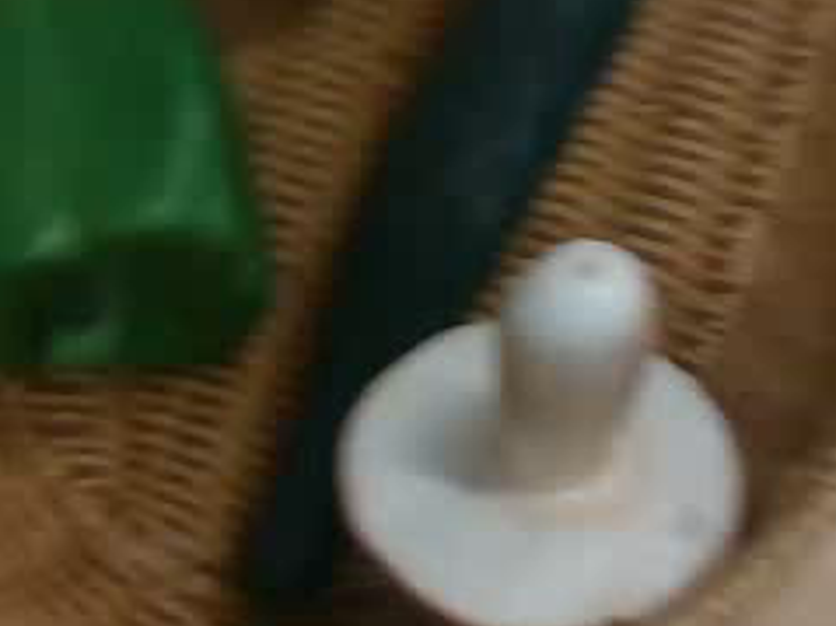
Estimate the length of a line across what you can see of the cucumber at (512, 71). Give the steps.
Physical size ≈ 3.4 cm
Opposite edges: (440, 35), (586, 109)
Apparent size = sqrt((586 - 440)^2 + (109 - 35)^2) = 164 px
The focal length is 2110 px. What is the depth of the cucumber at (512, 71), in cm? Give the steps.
Distance from the camera = focal length * physical size / apparent size = 2110 * 3.4 / 164 = 43.7 cm
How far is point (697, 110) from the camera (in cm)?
48.0
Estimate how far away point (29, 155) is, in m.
0.423
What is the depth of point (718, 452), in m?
0.418
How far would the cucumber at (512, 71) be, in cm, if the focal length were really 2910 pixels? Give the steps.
Distance from the camera = focal length * physical size / apparent size = 2910 * 3.4 / 164 = 60.3 cm
